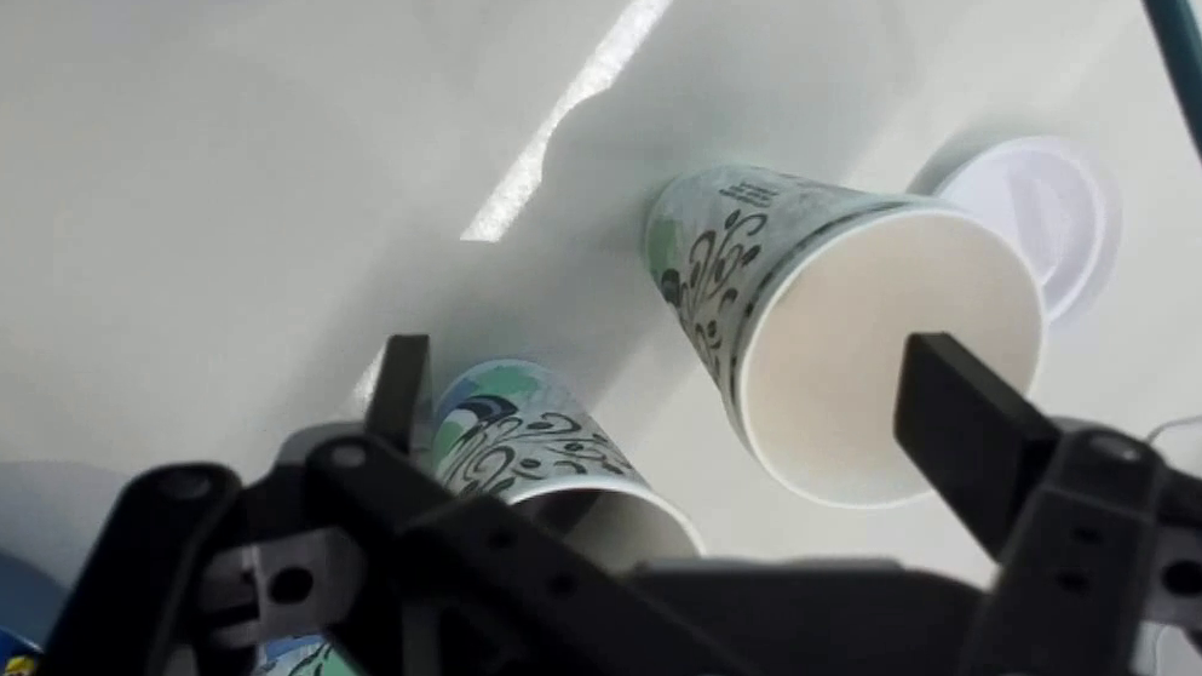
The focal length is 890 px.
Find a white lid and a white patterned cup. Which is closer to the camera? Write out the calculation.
White lid: pixel (1034, 190), depth ≈ 36.5 cm
White patterned cup: pixel (807, 269), depth ≈ 23.0 cm
Comparison: 23.0 < 36.5
Closer to the camera: white patterned cup
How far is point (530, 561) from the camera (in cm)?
8.8
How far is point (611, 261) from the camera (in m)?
0.345
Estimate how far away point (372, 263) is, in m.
0.330
